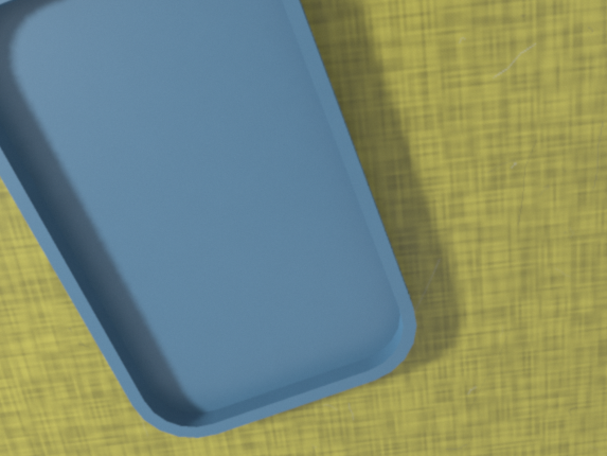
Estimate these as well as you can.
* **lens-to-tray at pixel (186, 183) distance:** 21.2 centimetres
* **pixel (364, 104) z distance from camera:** 20.5 centimetres
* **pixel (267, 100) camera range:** 20.2 centimetres
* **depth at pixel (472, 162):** 21.1 centimetres
